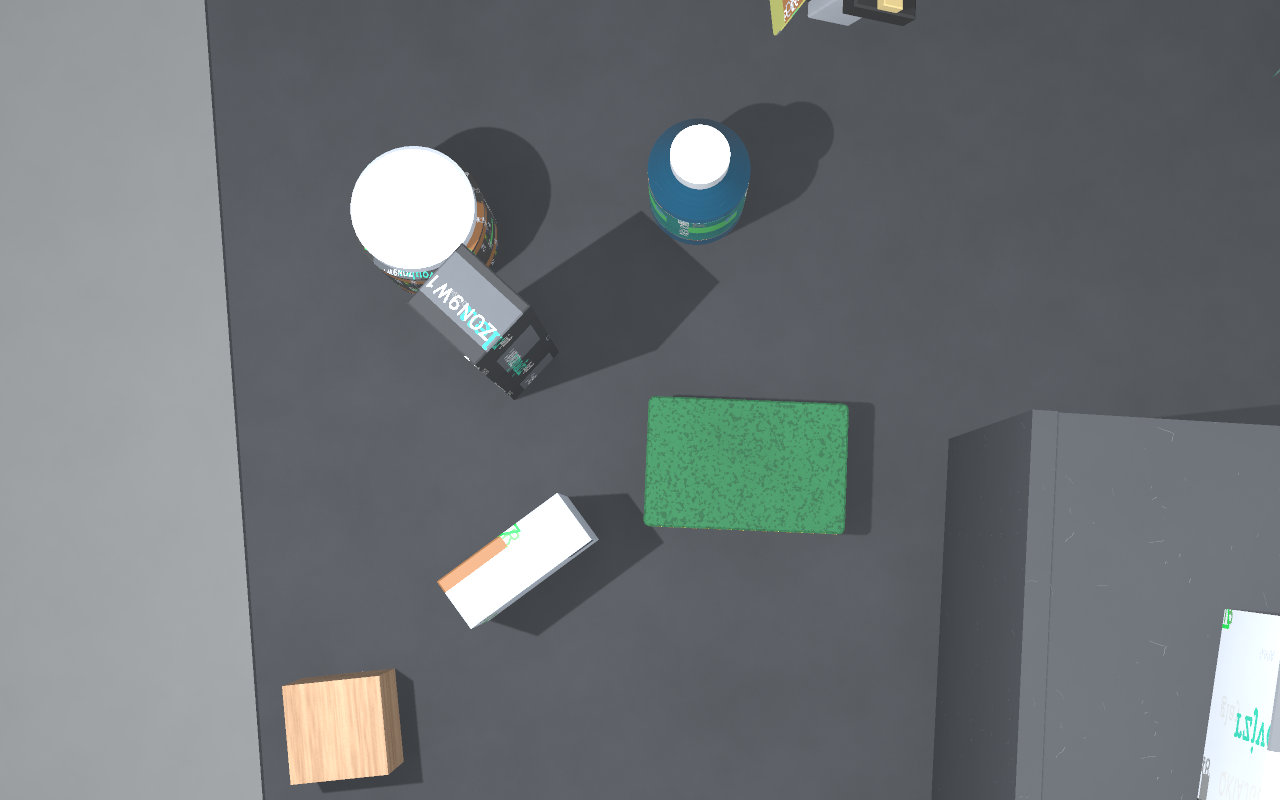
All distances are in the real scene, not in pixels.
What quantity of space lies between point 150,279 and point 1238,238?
39.35 inches

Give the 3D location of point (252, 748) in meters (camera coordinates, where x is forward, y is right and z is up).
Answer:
(1.540, -0.348, -0.313)

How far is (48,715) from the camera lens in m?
1.55

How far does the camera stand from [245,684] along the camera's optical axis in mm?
1545

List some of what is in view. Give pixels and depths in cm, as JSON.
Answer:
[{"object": "box", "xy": [485, 321], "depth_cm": 76.1}, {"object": "bottle", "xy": [698, 180], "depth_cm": 84.9}]

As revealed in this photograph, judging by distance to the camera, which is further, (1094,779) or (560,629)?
(560,629)

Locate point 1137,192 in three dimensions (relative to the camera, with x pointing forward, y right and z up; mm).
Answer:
(957, 277, 116)

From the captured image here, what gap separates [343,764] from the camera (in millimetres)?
889

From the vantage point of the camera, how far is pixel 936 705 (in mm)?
934

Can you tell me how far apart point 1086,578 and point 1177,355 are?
0.889ft

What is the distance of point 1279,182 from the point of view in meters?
0.96

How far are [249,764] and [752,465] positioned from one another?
800mm

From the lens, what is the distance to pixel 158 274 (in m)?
1.58

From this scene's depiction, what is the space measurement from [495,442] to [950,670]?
0.28 meters

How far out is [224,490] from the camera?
5.114 feet

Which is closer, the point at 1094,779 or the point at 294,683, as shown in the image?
the point at 1094,779

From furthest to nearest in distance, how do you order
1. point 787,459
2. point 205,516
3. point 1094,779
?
point 205,516, point 787,459, point 1094,779

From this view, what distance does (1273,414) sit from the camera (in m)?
0.95
